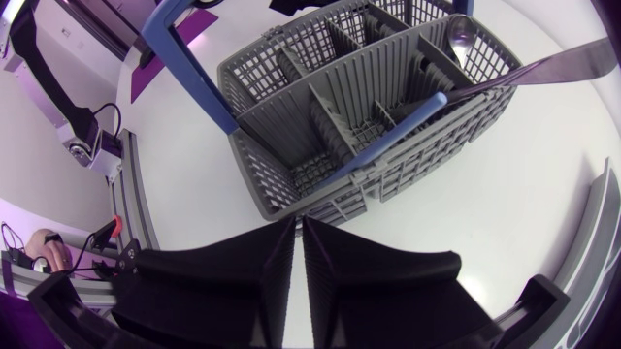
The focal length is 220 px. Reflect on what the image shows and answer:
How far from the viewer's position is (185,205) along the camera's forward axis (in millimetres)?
284

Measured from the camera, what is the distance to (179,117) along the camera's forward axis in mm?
360

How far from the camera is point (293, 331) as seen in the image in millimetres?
185

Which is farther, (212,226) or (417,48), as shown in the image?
(212,226)

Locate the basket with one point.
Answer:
(320,127)

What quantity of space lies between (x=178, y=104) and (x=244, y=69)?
267 millimetres

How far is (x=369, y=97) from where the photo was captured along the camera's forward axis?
0.183 meters

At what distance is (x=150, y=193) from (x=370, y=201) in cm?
35.0

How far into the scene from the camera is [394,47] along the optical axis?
0.141m

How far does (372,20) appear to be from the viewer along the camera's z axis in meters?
0.176

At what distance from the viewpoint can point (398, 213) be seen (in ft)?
0.653

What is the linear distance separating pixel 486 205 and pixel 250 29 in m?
0.497

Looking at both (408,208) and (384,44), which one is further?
(408,208)

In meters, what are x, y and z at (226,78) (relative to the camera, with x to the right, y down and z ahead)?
(-0.067, -0.076, 0.179)

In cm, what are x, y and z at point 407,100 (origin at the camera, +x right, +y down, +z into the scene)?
(10.8, -6.5, 20.2)

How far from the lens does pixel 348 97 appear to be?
175 mm

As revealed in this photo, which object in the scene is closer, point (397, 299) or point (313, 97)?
point (397, 299)

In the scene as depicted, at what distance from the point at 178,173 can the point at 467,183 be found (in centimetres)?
39.0
